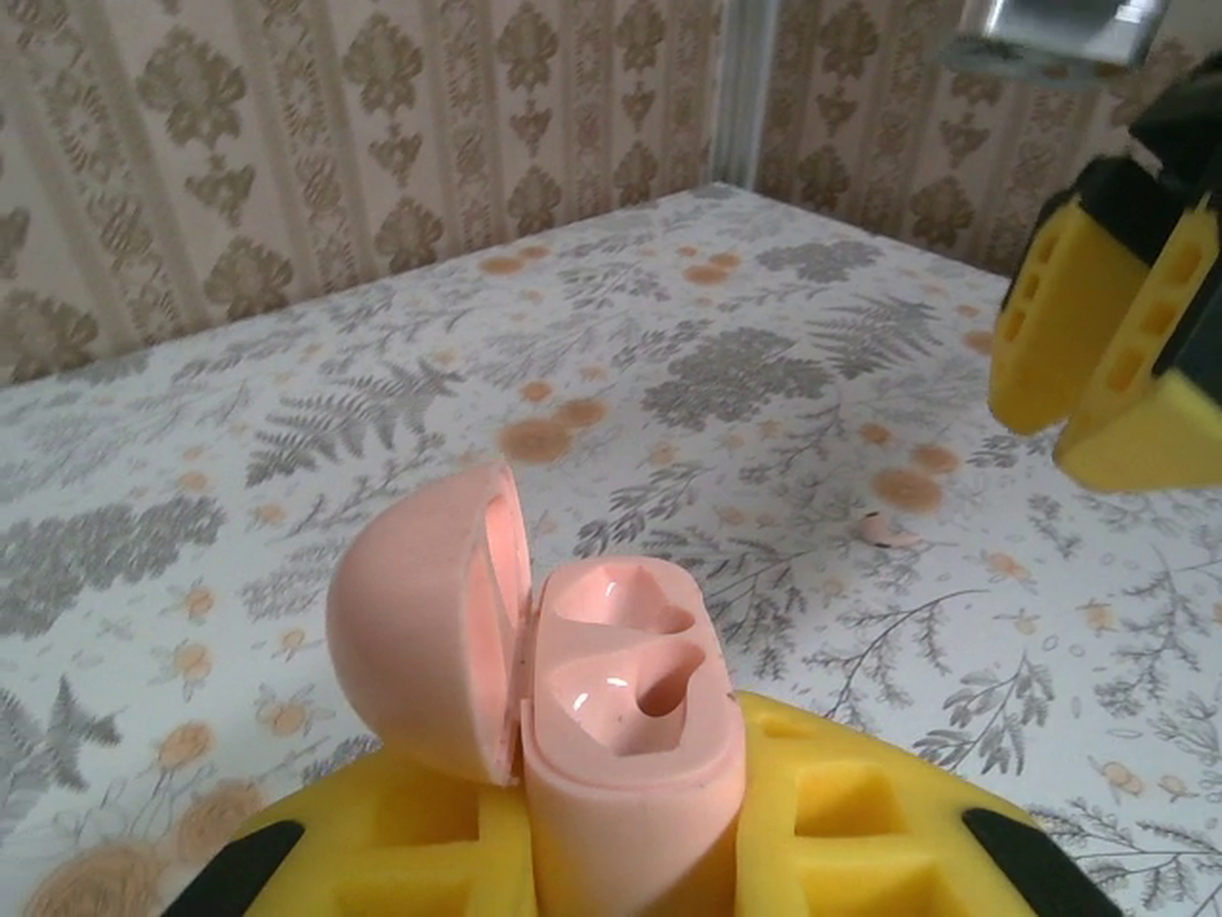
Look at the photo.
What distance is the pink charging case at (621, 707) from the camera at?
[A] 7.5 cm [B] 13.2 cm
A
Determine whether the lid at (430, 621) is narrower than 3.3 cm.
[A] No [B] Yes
B
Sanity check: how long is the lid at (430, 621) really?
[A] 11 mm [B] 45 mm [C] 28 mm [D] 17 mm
C
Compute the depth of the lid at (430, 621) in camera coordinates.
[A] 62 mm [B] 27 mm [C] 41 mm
A
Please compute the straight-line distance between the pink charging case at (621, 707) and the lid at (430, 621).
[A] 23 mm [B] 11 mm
A
